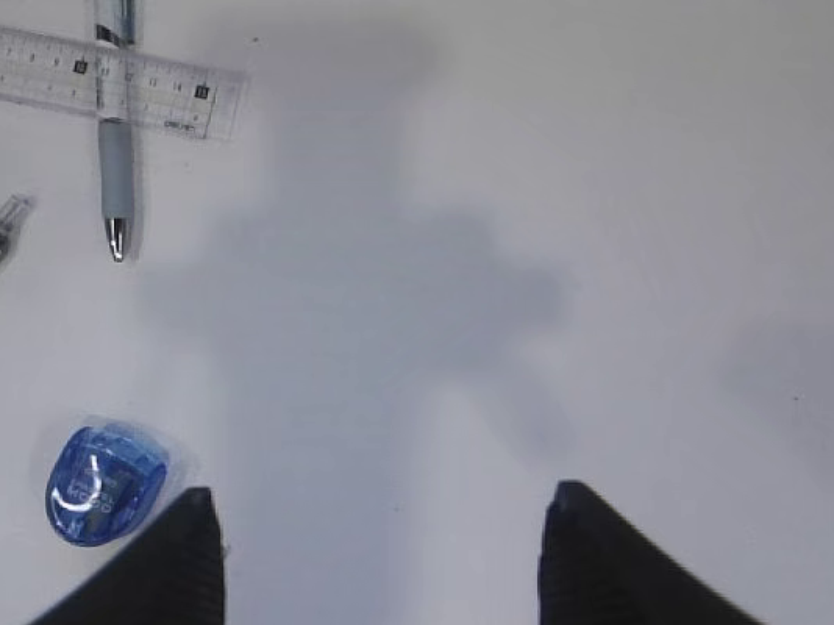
The blue sharpener lies roughly 0.192 metres from the fingertips.
